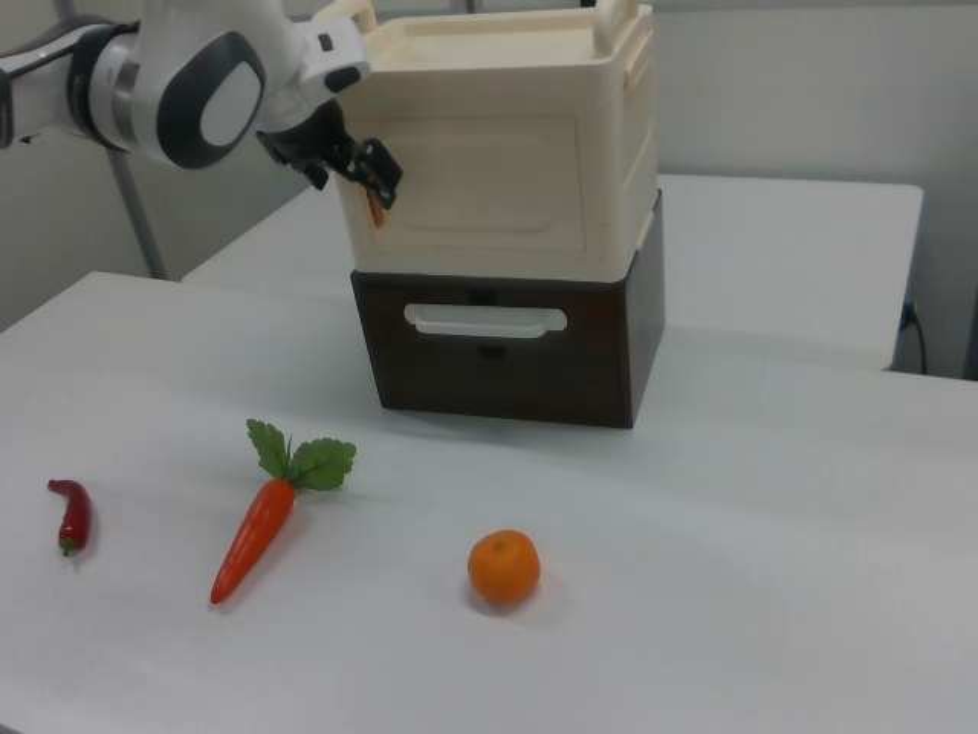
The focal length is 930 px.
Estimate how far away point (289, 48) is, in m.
0.799
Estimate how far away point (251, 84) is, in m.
0.752
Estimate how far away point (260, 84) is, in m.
0.762
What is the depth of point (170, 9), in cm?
70.5
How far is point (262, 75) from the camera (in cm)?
76.5
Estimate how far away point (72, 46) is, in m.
0.746
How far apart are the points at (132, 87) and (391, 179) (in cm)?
29.1
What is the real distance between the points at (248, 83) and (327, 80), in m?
0.101
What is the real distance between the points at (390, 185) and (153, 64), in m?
0.285
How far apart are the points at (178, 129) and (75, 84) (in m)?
0.102
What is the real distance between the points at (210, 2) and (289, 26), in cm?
10.4
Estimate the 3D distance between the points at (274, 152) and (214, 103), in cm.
25.6
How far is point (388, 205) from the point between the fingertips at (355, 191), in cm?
5.0
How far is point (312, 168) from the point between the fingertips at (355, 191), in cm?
5.2
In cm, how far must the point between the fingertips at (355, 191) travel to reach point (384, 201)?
5.2
